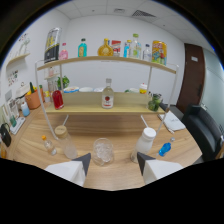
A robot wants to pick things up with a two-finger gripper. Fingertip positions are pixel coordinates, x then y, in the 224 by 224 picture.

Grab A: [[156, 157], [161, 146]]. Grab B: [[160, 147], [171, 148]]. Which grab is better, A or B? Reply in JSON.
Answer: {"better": "B", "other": "finger_hits_object"}

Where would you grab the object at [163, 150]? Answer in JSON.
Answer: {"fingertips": [[159, 146], [171, 151]]}

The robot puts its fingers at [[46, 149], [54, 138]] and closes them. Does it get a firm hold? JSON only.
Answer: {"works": false, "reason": "slips"}

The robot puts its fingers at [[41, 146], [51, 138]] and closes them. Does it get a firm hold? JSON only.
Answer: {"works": true}

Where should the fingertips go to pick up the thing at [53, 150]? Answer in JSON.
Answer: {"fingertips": [[43, 147], [49, 137]]}

